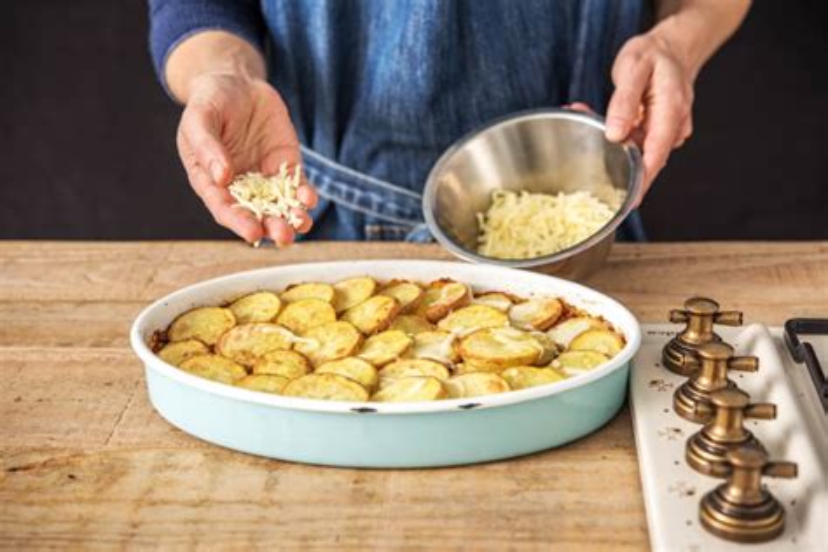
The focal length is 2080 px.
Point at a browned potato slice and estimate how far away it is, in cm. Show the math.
Position in the image: (500, 348)
Edges: (460, 348), (542, 348)
Apparent size = 542 - 460 = 82 px
Actual size ≈ 5.7 cm
Distance = focal length · actual size / apparent size = 2080 · 5.7 / 82 = 144.6 cm
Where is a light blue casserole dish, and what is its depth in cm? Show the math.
Position in the image: (385, 421)
Edges: (147, 383), (626, 386)
Apparent size = √((626 - 147)² + (386 - 383)²) = 479 px
Actual size ≈ 31.9 cm
Distance = focal length · actual size / apparent size = 2080 · 31.9 / 479 = 138.5 cm
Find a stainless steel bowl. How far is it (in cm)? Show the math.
Position in the image: (530, 170)
Edges: (423, 198), (640, 163)
Apparent size = √((640 - 423)² + (198 - 163)²) = 220 px
Actual size ≈ 18.9 cm
Distance = focal length · actual size / apparent size = 2080 · 18.9 / 220 = 178.7 cm
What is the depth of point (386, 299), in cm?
153.0
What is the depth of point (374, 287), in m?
1.57
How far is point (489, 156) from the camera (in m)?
1.80
